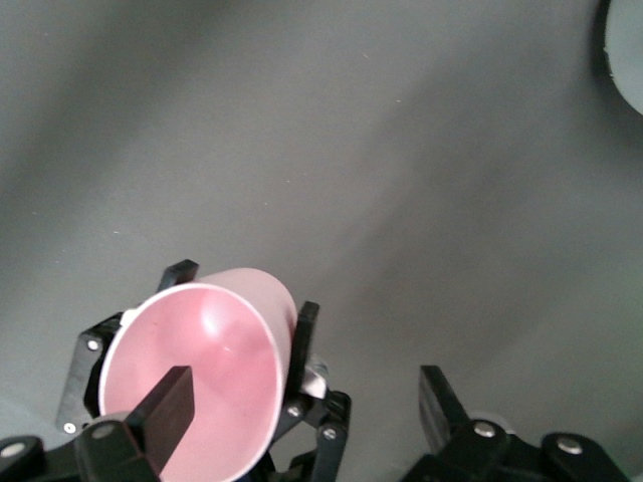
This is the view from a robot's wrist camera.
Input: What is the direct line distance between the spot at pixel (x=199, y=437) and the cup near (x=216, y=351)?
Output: 1.8 inches.
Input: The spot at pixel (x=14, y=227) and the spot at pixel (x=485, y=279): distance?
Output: 25.6 inches.
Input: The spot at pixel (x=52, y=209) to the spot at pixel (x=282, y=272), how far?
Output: 12.5 inches.
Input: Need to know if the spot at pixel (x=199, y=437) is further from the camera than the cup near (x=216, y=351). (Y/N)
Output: N.
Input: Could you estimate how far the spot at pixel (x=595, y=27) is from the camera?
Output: 16.7 inches.
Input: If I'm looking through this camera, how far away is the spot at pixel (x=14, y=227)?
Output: 20.6 inches.
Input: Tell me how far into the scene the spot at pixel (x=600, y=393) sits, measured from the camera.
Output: 24.4 inches.
